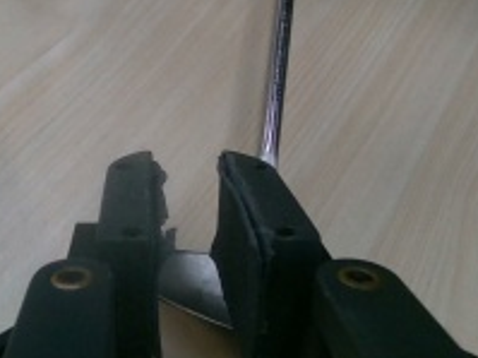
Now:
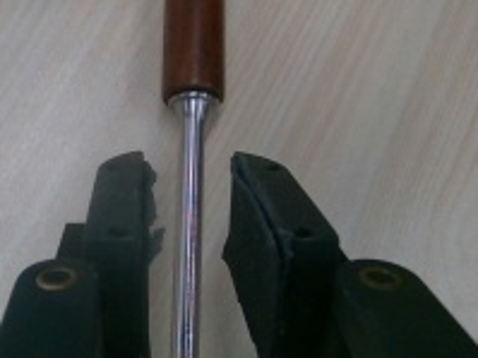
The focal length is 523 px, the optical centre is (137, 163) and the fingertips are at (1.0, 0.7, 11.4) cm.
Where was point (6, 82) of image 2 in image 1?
[126, 40]
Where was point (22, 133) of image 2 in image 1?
[136, 78]
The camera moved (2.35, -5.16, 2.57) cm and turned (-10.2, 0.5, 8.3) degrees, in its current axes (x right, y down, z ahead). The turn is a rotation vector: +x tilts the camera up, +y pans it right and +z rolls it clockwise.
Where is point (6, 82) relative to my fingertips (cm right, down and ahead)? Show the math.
Match in image 1: (126, 40)
Lens distortion: small
With the camera's turn undone = (126, 40) rotated by (10.2, -0.5, -8.3) degrees = (95, -60)
Shift in y = -60 - 82 = -142 px
Pixels from centre = -60 - 163 = -223 px
Depth = (focal length * move down - pixels from centre * move ahead) / shift = (523 * (-5.16) - (-223) * 2.57) / (-142) = (-2698.68 - (-573.11)) / (-142) = -2125.57 / (-142) = 15.0 cm
Right of the camera = (x - centre x) * depth / focal length = (6 - 137) * 15.0 / 523 = -3.8 cm
Down from the camera = (y - centre y) * depth / focal length = (82 - 163) * 15.0 / 523 = -2.3 cm
From the fingertips = (right, down, depth) - fingertips = (-3.8, -2.3, 15.0) - (1.0, 0.7, 11.4) = (-4.8, -3.0, 3.6) cm
If I closed now, would that point be between the fingertips? no
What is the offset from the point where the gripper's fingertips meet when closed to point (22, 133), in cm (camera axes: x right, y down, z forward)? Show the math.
Match in image 1: (136, 78)
Lens distortion: small
With the camera's turn undone = (136, 78) rotated by (10.2, -0.5, -8.3) degrees = (111, -20)
Shift in y = -20 - 133 = -153 px
Pixels from centre = -20 - 163 = -183 px
Depth = (focal length * move down - pixels from centre * move ahead) / shift = (523 * (-5.16) - (-183) * 2.57) / (-153) = (-2698.68 - (-470.31)) / (-153) = -2228.37 / (-153) = 14.6 cm
Right of the camera = (x - centre x) * depth / focal length = (22 - 137) * 14.6 / 523 = -3.2 cm
Down from the camera = (y - centre y) * depth / focal length = (133 - 163) * 14.6 / 523 = -0.8 cm
From the fingertips = (right, down, depth) - fingertips = (-3.2, -0.8, 14.6) - (1.0, 0.7, 11.4) = (-4.2, -1.5, 3.2) cm
If I closed now, would that point be between the fingertips? no
